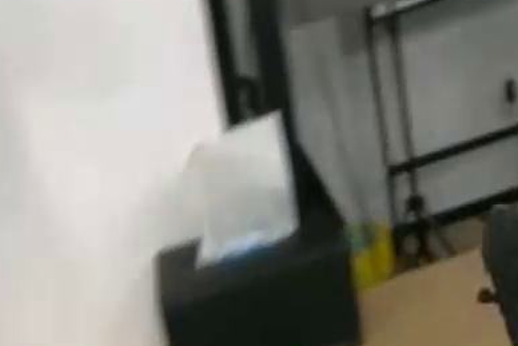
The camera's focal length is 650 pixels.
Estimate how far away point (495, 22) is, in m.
2.971
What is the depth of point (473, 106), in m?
3.040
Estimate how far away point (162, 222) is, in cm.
76.3
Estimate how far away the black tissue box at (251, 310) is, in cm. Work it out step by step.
Real size ~ 19.3 cm
Edges: (166, 327), (353, 291)
Apparent size = sqrt((353 - 166)**2 + (327 - 291)**2) = 190 px
Distance = focal length * real size / apparent size = 650 * 19.3 / 190 = 66.0 cm
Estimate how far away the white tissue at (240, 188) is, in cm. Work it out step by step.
Real size ~ 9.8 cm
Edges: (200, 194), (292, 182)
Apparent size = sqrt((292 - 200)**2 + (194 - 182)**2) = 93 px
Distance = focal length * real size / apparent size = 650 * 9.8 / 93 = 68.5 cm
